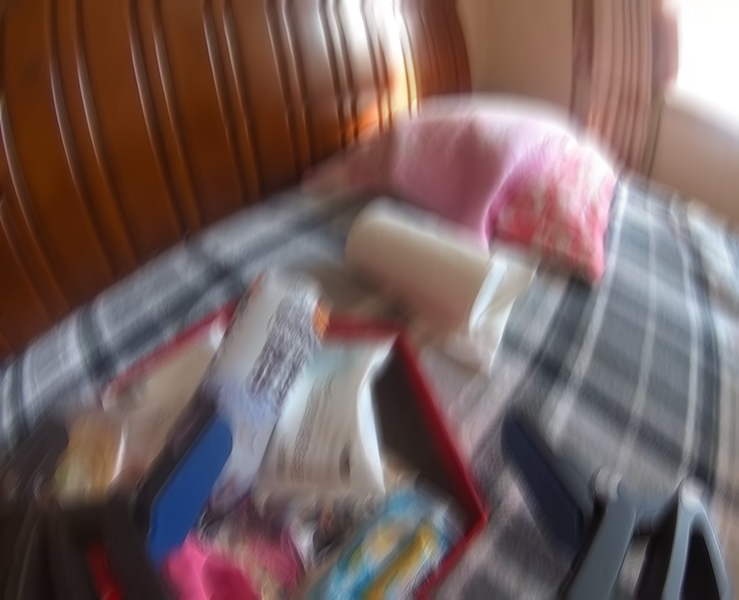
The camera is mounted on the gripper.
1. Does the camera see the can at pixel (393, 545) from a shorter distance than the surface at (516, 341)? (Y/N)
Y
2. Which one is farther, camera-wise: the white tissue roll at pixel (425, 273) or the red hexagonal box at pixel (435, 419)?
white tissue roll
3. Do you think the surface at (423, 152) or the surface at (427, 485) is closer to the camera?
surface at (427, 485)
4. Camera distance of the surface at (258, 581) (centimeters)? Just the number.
14.1
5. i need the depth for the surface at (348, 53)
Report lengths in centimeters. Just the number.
49.4
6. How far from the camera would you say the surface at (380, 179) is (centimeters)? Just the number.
48.9
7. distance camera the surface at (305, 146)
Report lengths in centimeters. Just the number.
51.7
